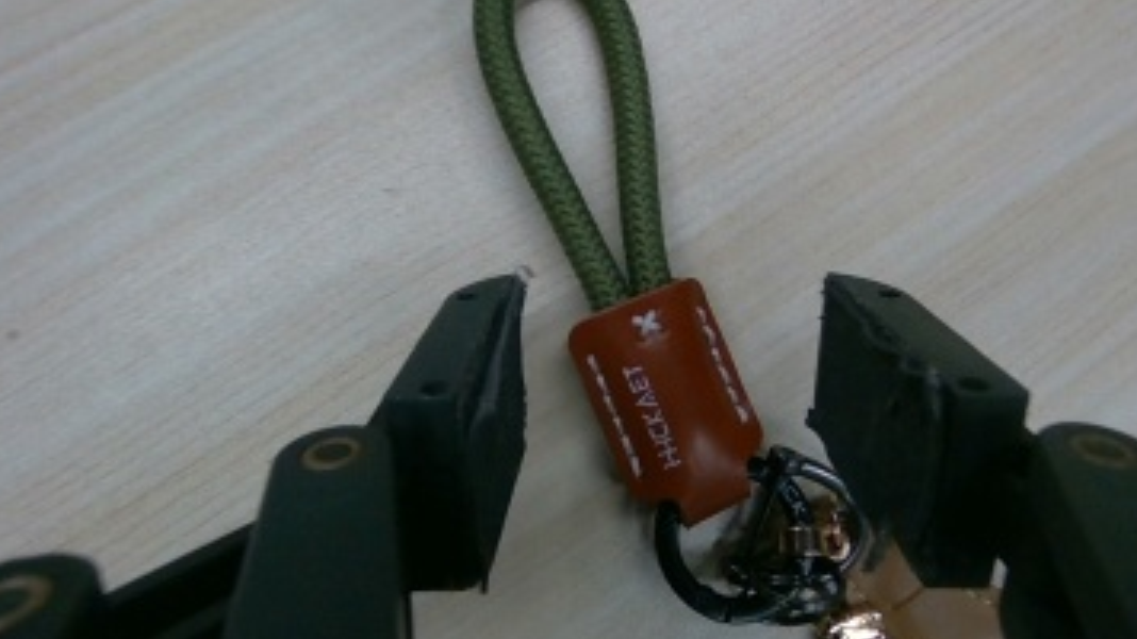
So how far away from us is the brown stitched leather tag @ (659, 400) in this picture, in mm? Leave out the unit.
118
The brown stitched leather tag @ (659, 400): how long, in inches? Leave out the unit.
1.5
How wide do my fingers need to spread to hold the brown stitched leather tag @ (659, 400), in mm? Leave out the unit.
25
